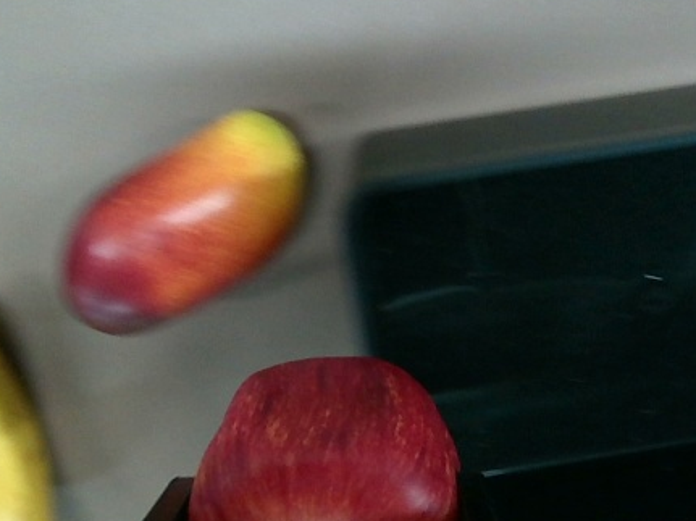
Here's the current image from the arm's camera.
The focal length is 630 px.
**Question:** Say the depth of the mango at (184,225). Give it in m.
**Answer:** The camera is 0.245 m from the mango at (184,225).

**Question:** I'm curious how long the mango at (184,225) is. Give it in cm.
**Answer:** close to 11.9 cm

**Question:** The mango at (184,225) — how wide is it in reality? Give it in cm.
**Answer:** Close to 6.1 cm.

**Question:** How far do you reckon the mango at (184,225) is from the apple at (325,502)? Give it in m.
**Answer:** I get 0.148 m.

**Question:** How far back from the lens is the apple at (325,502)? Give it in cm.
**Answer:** It's 12.7 cm away.

